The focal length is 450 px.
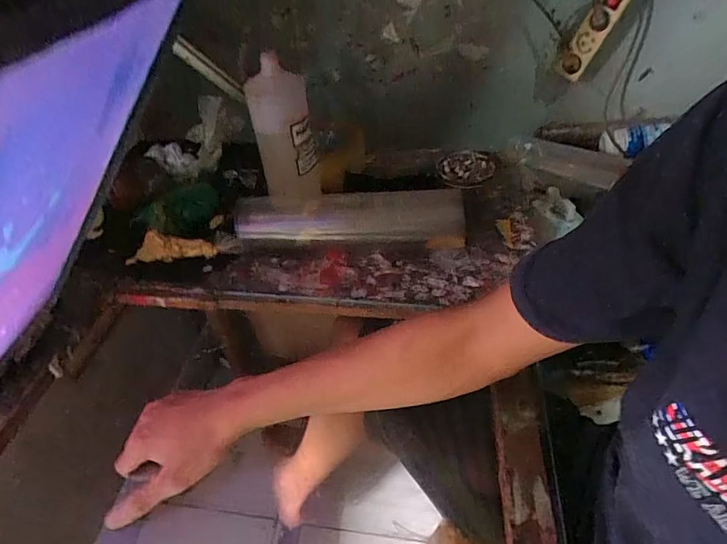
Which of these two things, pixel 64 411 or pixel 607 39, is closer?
pixel 64 411

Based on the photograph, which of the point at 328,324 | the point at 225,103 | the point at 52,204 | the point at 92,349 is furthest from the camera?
the point at 225,103

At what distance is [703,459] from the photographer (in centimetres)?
25.3

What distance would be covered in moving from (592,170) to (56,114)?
887mm

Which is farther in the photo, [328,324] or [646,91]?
[646,91]

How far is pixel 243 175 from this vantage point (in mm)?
808

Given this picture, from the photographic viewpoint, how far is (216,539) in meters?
0.939

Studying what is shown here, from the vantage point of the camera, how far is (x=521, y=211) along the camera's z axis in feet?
2.207

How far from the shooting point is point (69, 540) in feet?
2.397

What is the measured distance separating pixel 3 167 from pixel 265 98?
1.303ft

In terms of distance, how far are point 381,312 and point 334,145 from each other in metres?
0.407

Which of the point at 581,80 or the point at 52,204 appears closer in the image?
the point at 52,204

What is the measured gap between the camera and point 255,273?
614mm

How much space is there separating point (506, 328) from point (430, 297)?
0.220 metres

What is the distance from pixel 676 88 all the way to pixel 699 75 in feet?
0.143

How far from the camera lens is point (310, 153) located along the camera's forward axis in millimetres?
651

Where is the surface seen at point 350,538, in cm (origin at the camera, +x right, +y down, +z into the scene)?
(-2.8, 56.3, 94.3)

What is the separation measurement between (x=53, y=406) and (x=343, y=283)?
514 millimetres

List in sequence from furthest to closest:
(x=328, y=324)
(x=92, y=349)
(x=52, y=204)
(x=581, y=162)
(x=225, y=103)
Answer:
(x=581, y=162) → (x=225, y=103) → (x=92, y=349) → (x=328, y=324) → (x=52, y=204)

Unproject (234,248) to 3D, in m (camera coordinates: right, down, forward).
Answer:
(-0.183, -0.034, 0.632)

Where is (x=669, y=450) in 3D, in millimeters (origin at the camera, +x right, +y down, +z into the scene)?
(186, 109, 272)

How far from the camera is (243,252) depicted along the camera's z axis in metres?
0.631

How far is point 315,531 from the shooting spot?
94.6cm
